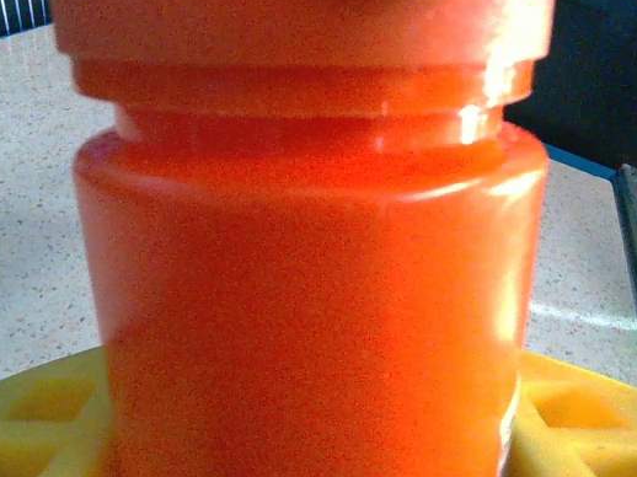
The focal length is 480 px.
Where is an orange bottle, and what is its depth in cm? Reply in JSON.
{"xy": [311, 192], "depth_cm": 4.2}
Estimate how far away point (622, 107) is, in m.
0.58
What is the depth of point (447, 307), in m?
0.05
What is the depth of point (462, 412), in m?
0.05
